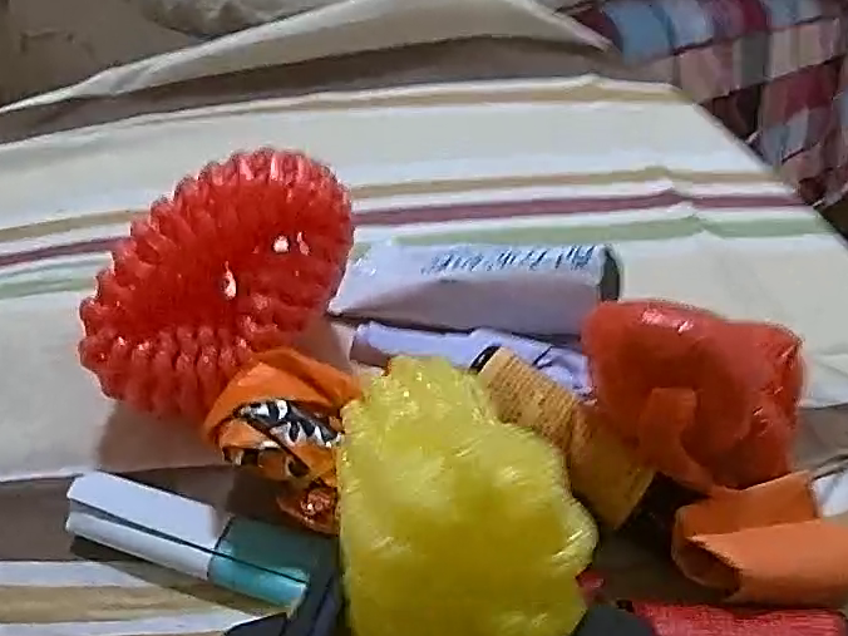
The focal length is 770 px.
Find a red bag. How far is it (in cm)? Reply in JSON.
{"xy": [699, 392], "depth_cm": 15.5}
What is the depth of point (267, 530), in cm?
18.1
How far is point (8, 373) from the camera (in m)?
0.233
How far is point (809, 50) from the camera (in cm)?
79.8
